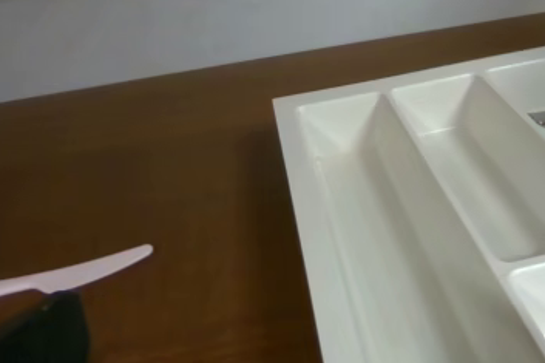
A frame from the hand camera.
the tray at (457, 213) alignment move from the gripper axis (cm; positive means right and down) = [7.3, 9.0]
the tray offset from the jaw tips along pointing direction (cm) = 16.4
